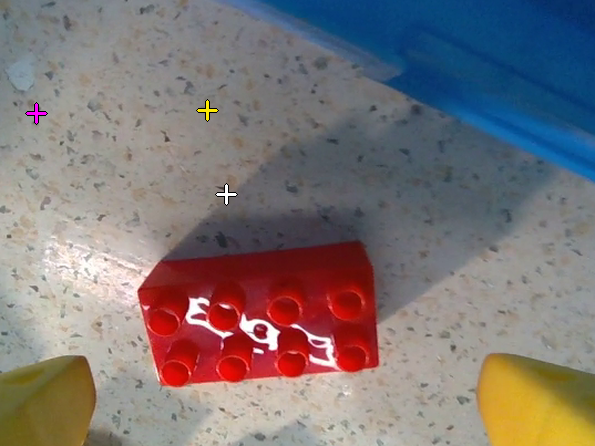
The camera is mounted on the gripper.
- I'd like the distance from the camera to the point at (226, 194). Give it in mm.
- Depth: 127 mm.
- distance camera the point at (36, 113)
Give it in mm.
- Close to 119 mm.
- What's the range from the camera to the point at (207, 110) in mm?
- It's roughly 119 mm from the lens.
